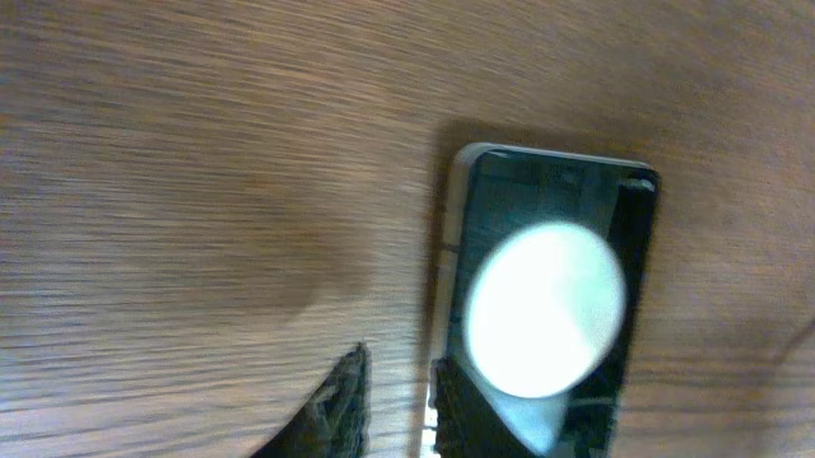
In the camera picture, the jaws need to travel toward the phone at pixel (518,186) by going up.
In the pointing direction, the distance still to close between the jaws and the phone at pixel (518,186) is 4 centimeters.
To grasp the phone at pixel (518,186), the jaws have to slide right.
